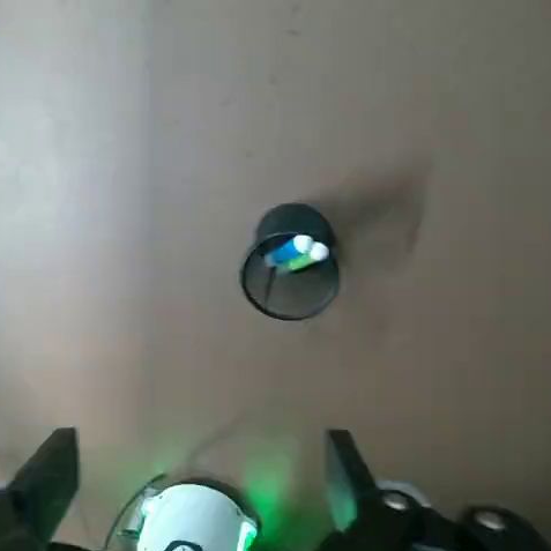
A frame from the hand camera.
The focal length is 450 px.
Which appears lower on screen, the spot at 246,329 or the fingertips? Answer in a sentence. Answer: The fingertips are lower in the picture.
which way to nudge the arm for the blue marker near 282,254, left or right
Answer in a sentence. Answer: With the gripper as reference, the blue marker near 282,254 sits to the right.
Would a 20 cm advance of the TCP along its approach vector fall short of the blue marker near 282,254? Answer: Yep
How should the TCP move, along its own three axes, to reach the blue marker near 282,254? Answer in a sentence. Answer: The fingertips will meet the blue marker near 282,254 after a gripper-frame move of 6.2 cm to the right, 4.4 cm up and 30.8 cm forward.
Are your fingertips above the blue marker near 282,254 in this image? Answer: Nope.
